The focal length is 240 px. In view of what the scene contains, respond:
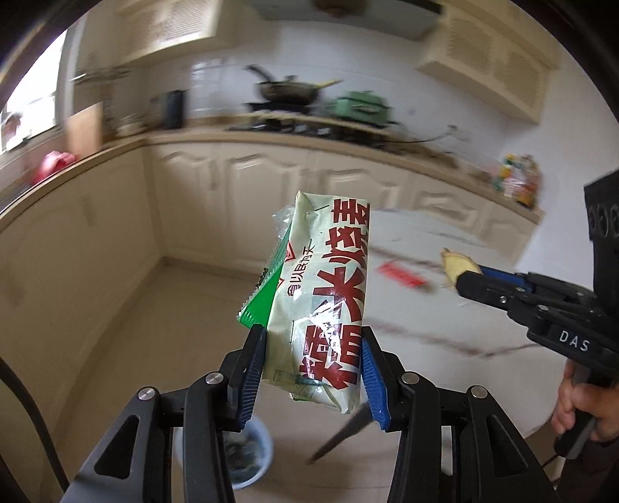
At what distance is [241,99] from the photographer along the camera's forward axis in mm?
1238

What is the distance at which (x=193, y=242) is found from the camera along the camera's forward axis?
127.3 cm

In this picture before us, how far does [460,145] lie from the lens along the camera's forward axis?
1256 millimetres

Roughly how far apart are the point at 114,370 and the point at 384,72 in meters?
2.077

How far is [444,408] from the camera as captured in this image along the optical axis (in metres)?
0.067

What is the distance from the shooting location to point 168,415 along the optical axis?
0.065 metres

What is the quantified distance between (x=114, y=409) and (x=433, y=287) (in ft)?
3.791

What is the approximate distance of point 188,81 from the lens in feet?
3.729

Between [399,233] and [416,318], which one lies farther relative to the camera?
[399,233]

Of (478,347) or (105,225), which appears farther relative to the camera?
(105,225)

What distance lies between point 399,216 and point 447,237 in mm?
139

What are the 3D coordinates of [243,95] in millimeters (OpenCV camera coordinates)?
(-408, -1108, 1220)

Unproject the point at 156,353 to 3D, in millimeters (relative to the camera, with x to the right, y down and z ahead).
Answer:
(-688, 350, 937)

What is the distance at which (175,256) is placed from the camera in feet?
4.428

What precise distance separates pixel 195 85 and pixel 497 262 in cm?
184.2

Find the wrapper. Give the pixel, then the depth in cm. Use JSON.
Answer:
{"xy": [325, 294], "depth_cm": 12.1}

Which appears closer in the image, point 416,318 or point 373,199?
point 416,318

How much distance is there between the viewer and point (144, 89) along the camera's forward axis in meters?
1.107
